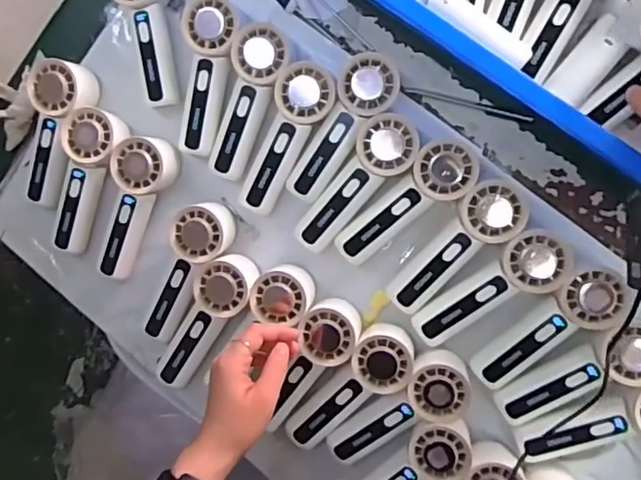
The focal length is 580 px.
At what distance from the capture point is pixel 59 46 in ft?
2.055

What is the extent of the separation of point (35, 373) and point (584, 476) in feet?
5.131

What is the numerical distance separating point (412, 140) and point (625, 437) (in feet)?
1.171

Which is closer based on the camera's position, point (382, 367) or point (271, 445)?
point (382, 367)

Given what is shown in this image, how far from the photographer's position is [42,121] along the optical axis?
59.8 centimetres

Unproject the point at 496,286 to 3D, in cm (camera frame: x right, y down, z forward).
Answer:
(16.4, 4.3, 55.6)

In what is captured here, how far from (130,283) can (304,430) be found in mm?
249

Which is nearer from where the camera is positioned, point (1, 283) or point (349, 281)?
point (349, 281)

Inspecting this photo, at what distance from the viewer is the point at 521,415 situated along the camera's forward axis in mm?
579

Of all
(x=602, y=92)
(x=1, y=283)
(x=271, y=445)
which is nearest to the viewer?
(x=602, y=92)

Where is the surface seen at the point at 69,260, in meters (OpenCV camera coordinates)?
(-0.287, 0.024, 0.641)

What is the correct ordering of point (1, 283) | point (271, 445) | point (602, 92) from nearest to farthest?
point (602, 92) < point (271, 445) < point (1, 283)

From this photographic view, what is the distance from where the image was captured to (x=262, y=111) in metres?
0.576

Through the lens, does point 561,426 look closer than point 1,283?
Yes

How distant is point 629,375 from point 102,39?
2.068 feet

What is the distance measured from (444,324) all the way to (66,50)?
1.664ft

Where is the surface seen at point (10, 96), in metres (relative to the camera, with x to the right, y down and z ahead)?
(-0.357, -0.164, 0.632)

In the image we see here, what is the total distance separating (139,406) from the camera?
134.5cm

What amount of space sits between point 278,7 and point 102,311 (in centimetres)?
39.3

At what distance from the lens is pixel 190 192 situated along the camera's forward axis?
2.060ft

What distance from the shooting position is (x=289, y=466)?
2.115ft

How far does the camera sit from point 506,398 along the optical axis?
58.4 centimetres

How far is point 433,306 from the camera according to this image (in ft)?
1.914
